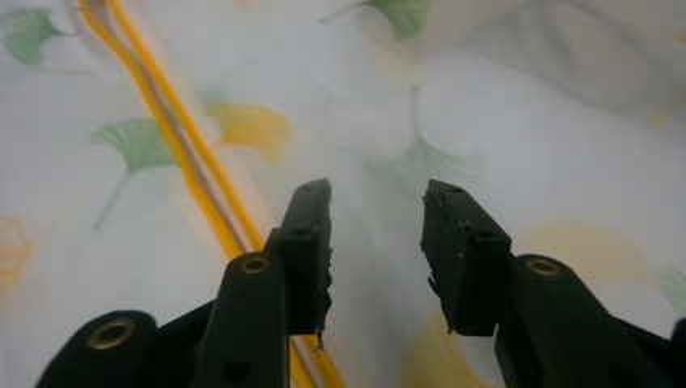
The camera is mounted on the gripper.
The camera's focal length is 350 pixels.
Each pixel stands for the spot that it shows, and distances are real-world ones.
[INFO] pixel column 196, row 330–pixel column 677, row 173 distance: 23 cm.
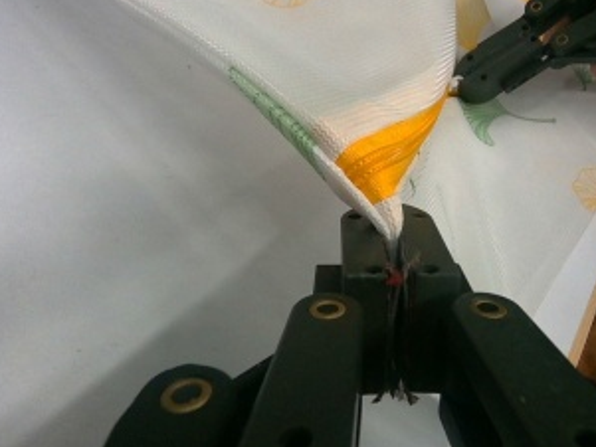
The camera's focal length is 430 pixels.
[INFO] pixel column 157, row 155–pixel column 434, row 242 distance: 9 cm.
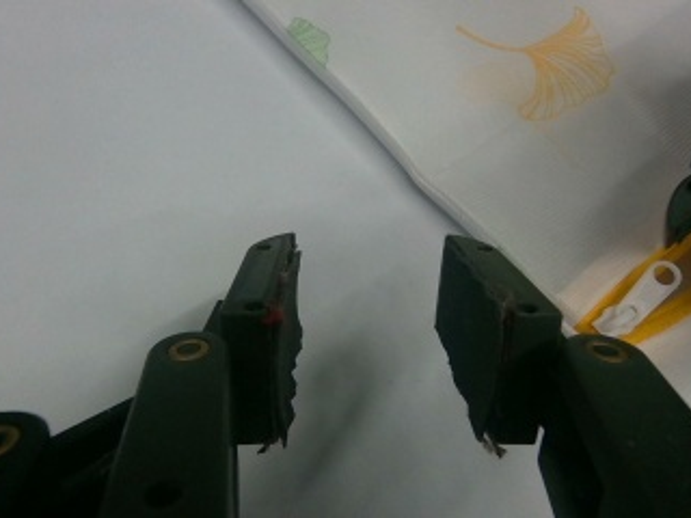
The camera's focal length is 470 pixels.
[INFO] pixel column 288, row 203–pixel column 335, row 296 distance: 4 cm.
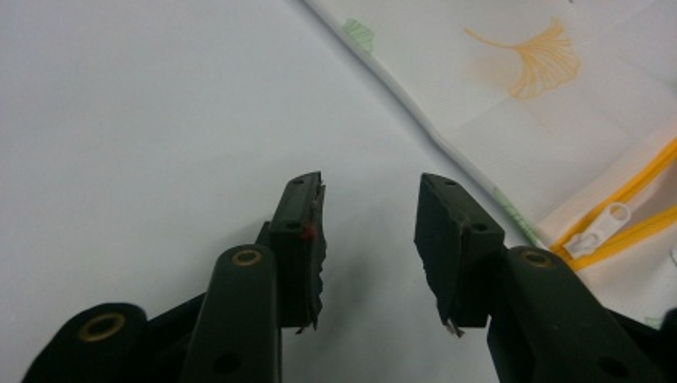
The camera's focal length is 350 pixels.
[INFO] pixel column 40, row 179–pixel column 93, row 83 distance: 5 cm.
